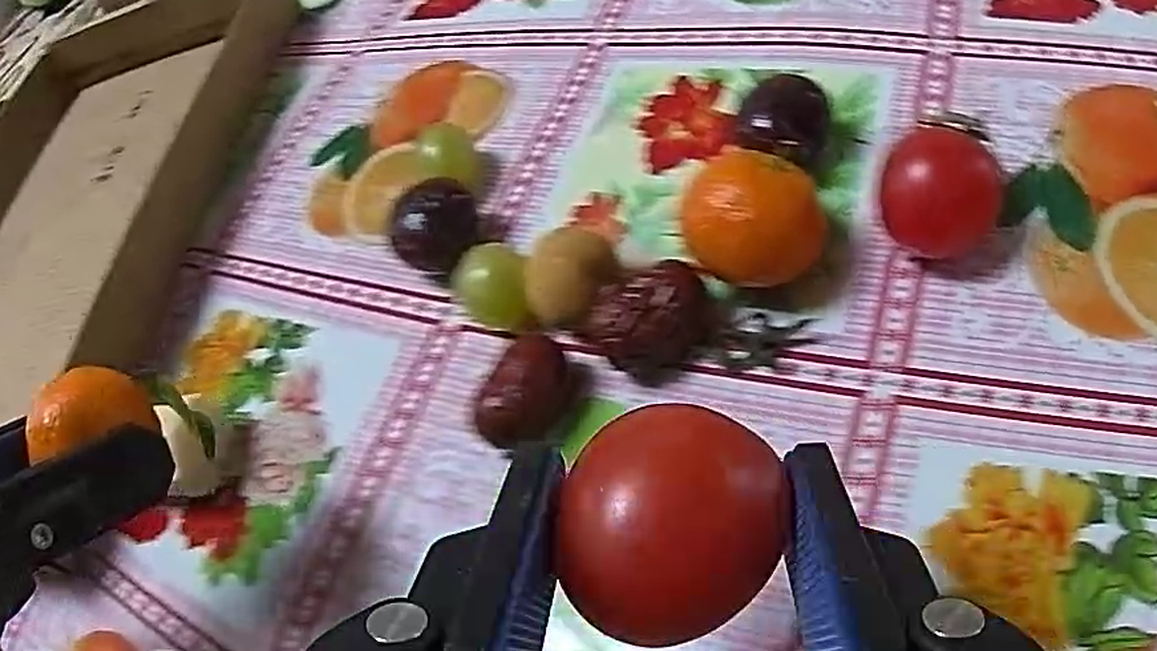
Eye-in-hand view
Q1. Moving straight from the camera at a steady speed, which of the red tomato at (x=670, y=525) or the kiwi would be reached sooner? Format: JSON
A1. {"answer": "the red tomato"}

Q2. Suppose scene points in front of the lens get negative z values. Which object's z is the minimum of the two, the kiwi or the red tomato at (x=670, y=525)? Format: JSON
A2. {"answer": "the kiwi"}

